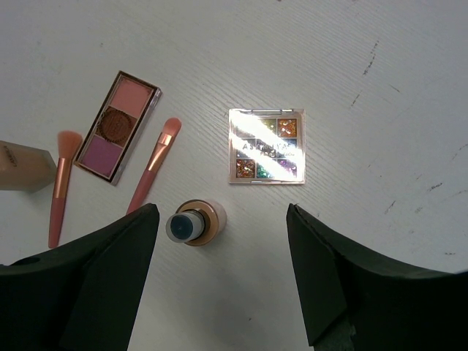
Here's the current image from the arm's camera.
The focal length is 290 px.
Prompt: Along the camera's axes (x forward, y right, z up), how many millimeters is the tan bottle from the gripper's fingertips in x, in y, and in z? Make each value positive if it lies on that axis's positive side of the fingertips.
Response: (104, -178, 27)

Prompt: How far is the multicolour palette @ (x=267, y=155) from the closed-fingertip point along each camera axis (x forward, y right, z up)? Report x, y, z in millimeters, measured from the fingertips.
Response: (122, 38, 40)

